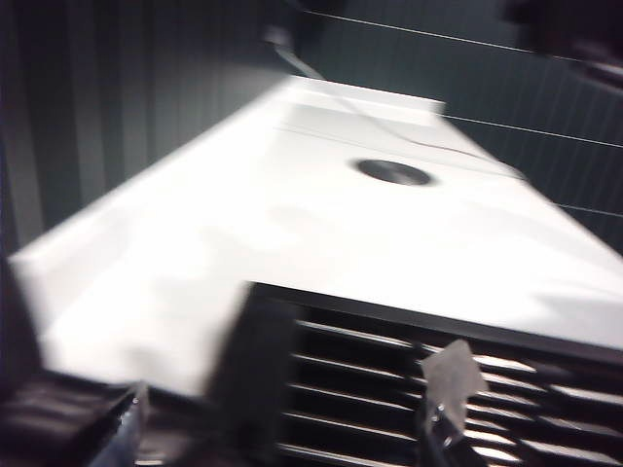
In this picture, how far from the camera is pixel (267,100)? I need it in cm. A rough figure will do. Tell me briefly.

The camera sees pixel (267,100) at a depth of 108 cm.

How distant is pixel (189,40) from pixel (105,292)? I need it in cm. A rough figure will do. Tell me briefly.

Measured in 3D, the distance from pixel (105,292) to pixel (189,40) is 30 cm.

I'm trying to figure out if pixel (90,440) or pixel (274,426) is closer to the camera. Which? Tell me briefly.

In the depth comparison of pixel (90,440) and pixel (274,426), the closer one is pixel (90,440).

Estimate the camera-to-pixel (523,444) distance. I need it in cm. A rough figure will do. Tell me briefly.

The z-distance from the camera to pixel (523,444) is 36 cm.

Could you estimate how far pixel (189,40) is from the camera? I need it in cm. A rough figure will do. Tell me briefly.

From the viewpoint of this photo, pixel (189,40) is 50 cm away.

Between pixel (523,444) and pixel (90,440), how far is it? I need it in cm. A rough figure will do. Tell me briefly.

Pixel (90,440) and pixel (523,444) are 37 cm apart.

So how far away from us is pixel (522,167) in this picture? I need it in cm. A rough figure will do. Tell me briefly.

In this image, the depth of pixel (522,167) is roughly 189 cm.

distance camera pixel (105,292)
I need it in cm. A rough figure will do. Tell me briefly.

Measured from the camera, pixel (105,292) is 35 cm away.

